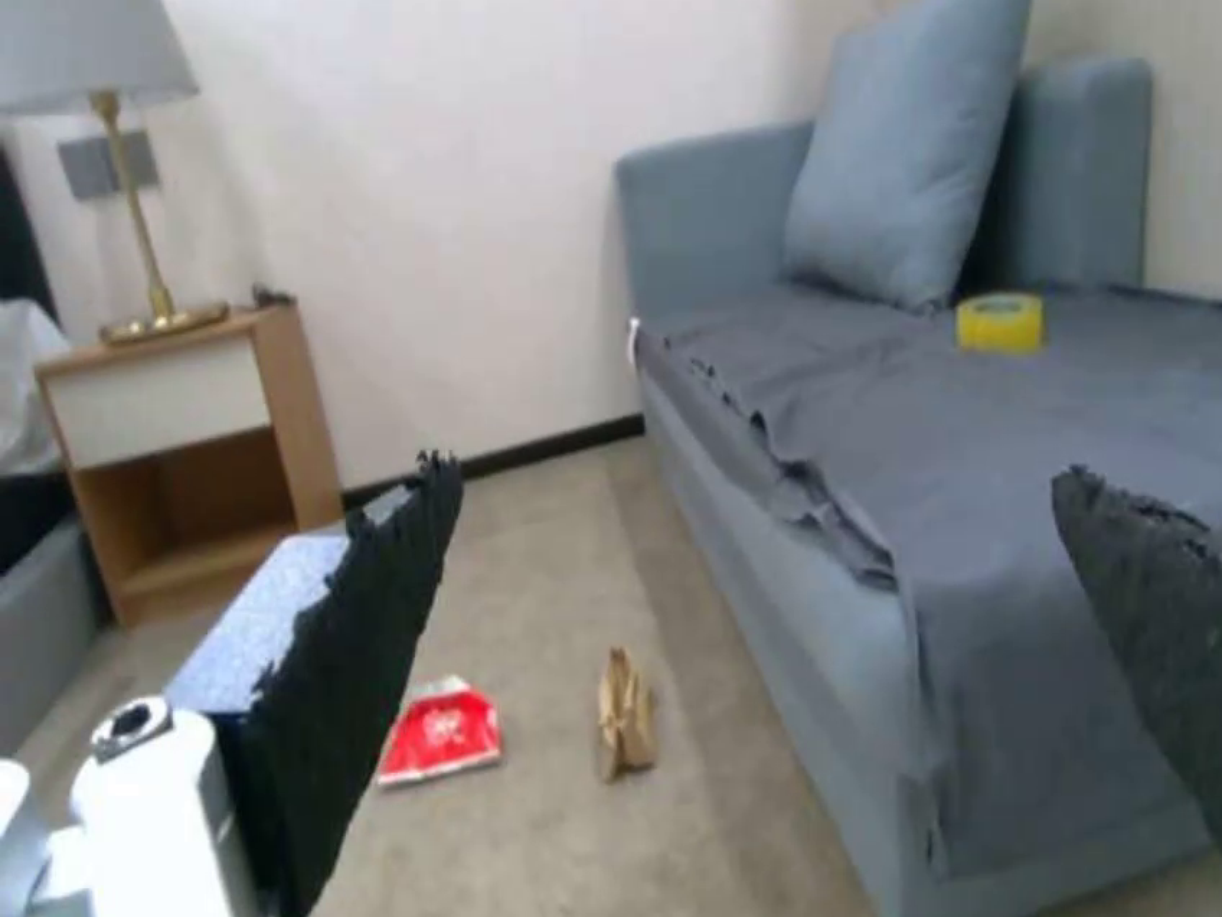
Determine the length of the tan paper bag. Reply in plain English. It's 0.163 m long.
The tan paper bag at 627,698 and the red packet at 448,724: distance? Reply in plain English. Looks like 0.256 m.
